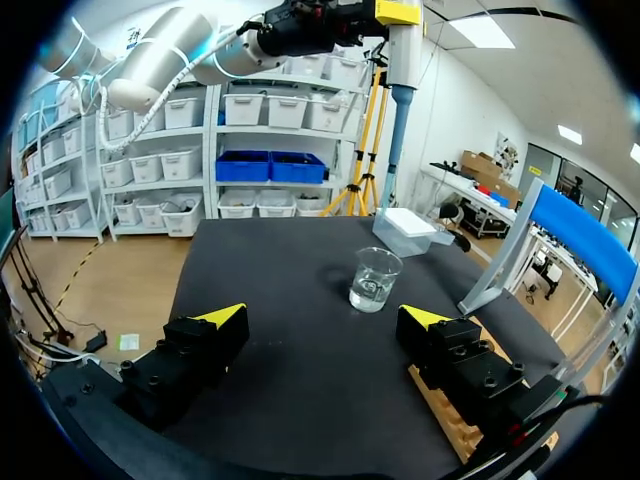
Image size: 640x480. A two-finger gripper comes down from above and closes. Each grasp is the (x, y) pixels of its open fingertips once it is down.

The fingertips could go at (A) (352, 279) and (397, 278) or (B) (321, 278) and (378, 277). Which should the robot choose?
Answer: A

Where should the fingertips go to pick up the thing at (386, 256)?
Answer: [[345, 266], [401, 286]]

